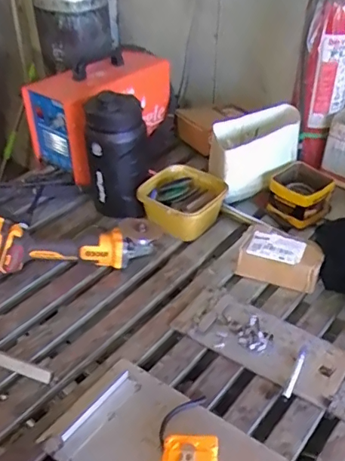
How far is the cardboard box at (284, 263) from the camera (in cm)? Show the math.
Endpoints: (239, 248), (320, 271)
Physical span ≈ 17.4 cm
Apparent span = sqrt((320 - 239)^2 + (271 - 248)^2) = 84 px
Focal length ≈ 500 px
Distance = focal length * physical span / apparent span = 500 * 17.4 / 84 = 103.6 cm
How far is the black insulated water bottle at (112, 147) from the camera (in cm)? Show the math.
Endpoints: (114, 91), (120, 218)
Physical span ≈ 28.6 cm
Apparent span = sqrt((120 - 114)^2 + (218 - 91)^2) = 127 px
Distance = focal length * physical span / apparent span = 500 * 28.6 / 127 = 112.6 cm
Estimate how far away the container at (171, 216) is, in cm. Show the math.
Endpoints: (143, 183), (216, 219)
Physical span ≈ 19.2 cm
Apparent span = sqrt((216 - 143)^2 + (219 - 183)^2) = 81 px
Distance = focal length * physical span / apparent span = 500 * 19.2 / 81 = 118.5 cm
